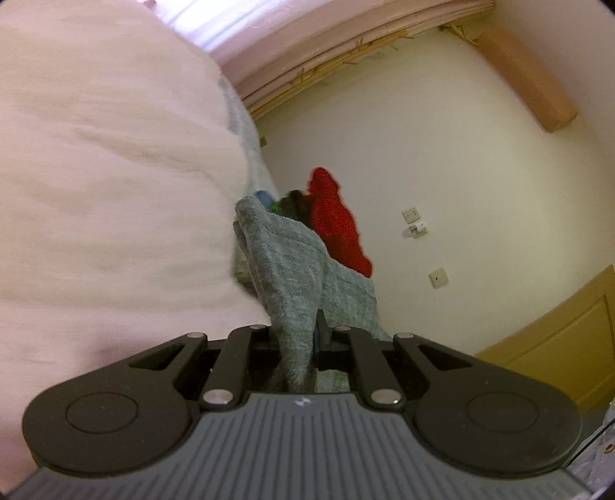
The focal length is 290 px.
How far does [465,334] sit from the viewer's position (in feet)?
4.443

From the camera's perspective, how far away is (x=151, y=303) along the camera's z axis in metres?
0.353

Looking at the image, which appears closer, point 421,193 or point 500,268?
point 500,268

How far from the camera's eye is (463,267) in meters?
1.431

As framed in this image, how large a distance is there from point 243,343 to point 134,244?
35.7 centimetres

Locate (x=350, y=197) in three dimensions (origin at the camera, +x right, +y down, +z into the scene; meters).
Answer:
(0.298, -0.302, 1.773)

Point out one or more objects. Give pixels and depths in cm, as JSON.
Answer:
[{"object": "pale bed cover", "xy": [115, 192], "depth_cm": 36.5}]

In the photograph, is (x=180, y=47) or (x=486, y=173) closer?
(x=180, y=47)

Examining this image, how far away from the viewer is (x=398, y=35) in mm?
1511

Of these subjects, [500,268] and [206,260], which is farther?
[500,268]

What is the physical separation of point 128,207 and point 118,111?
8.45 inches

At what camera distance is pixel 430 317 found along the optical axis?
57.30 inches

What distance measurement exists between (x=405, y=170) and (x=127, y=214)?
162.3cm

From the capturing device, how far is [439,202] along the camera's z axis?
1.548 metres

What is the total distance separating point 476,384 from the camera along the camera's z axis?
0.058m

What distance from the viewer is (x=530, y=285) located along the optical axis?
1238mm

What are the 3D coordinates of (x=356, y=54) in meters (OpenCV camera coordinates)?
(0.373, -1.325, 1.650)

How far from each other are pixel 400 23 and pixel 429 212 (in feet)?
4.294
